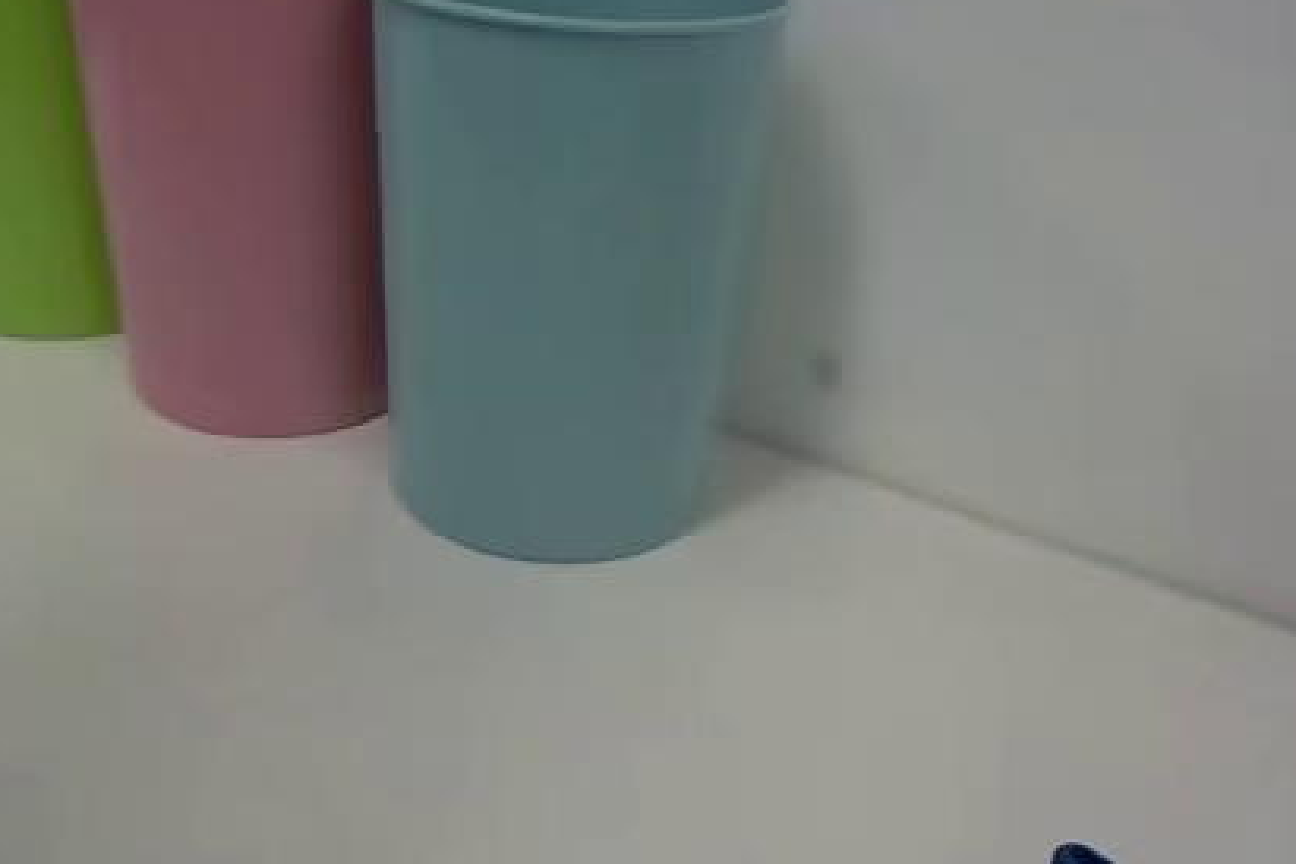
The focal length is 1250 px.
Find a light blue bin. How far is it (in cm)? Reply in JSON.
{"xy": [572, 197], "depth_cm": 44.9}
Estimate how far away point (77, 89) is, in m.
0.61
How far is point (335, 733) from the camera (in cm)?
44.1
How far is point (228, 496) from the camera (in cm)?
56.3
